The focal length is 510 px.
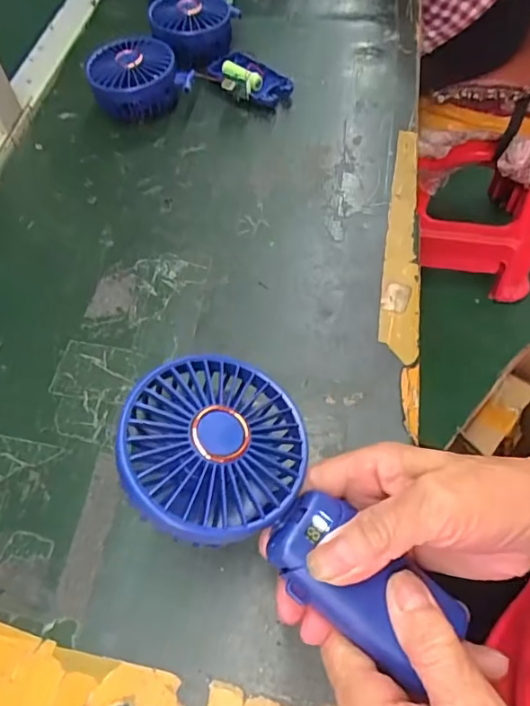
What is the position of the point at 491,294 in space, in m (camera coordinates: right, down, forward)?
(0.538, -0.140, 1.216)

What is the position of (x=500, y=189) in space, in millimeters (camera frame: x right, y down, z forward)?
(605, -418, 1314)

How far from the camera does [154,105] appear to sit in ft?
1.60

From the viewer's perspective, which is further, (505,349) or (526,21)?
(505,349)

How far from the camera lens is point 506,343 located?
119.4cm

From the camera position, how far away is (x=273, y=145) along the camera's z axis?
482mm

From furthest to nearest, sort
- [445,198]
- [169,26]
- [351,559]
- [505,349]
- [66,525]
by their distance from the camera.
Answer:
1. [445,198]
2. [505,349]
3. [169,26]
4. [66,525]
5. [351,559]

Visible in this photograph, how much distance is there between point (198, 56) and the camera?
0.53m

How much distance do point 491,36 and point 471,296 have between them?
55.9 cm

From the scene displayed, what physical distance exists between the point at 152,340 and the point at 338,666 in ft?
0.81

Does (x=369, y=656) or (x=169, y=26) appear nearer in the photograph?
(x=369, y=656)

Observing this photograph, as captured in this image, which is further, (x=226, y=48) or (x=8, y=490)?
(x=226, y=48)

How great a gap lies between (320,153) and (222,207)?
11.0cm

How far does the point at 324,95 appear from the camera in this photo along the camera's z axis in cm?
51.6

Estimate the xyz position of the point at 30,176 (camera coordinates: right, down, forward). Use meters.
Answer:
(-0.221, -0.166, 0.481)

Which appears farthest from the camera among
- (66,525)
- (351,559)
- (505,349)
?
(505,349)

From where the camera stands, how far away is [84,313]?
0.40 metres

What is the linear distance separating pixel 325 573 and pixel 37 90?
21.98 inches

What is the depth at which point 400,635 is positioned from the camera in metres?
0.21

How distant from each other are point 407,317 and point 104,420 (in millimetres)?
230

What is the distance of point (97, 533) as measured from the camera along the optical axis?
31.5 cm

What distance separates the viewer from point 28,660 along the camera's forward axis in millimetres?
282

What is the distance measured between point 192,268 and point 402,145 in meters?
0.23
